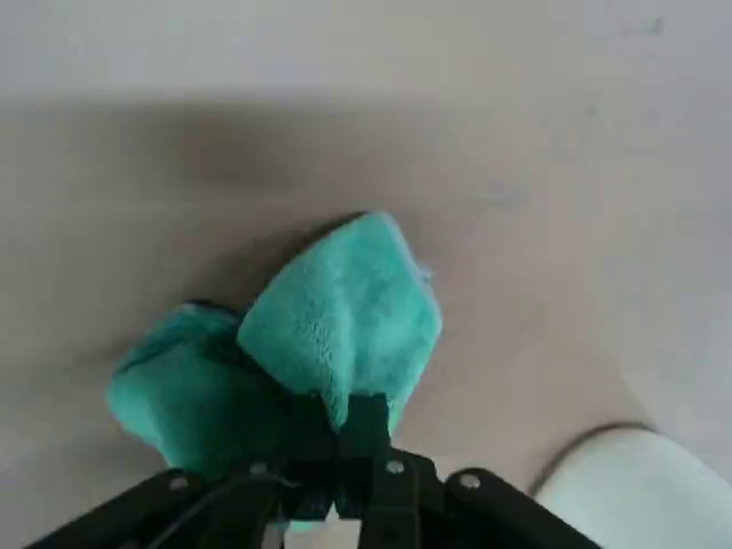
Under 20 cm from the camera, point [452, 456]? Answer yes or no. -> no
Distance of point [383, 507] from the lens in centimetres? -> 8.6 cm
i need the depth for point [62, 108]
Measure in centimetres. -> 14.9 cm
What is the true 3D distance from point [133, 301] to point [246, 30] in centimetres? -> 11.6 cm
How far is point [260, 275] located from point [383, 507] in centimetres? -> 12.9 cm
Find which of point [246, 30] and point [260, 275] lies farther from the camera. -> point [260, 275]
